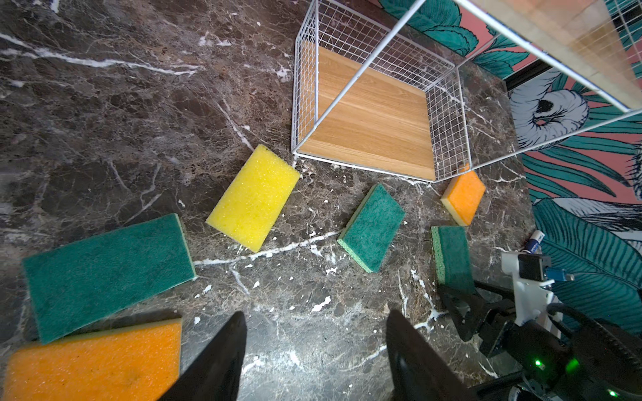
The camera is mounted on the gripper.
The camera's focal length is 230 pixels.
The scene depth at the green sponge near 105,272 is 21 centimeters.
To grasp the yellow sponge near 244,215, the gripper must open about 7 centimeters.
The overall length of the yellow sponge near 244,215 works out to 11 centimeters.
